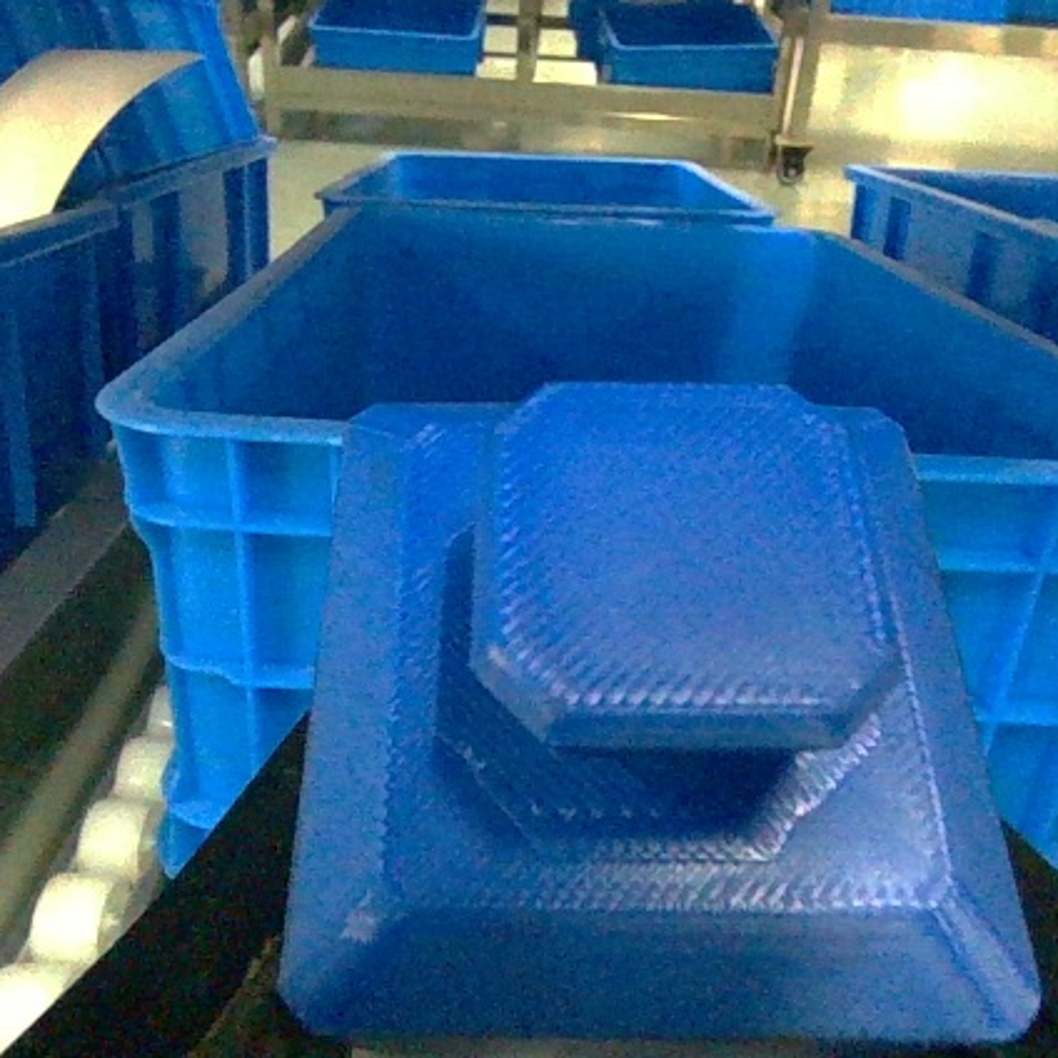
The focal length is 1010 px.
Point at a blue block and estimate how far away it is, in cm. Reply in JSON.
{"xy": [497, 884], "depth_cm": 5.8}
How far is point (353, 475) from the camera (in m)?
0.07
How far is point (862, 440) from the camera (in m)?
0.07
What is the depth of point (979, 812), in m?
0.06
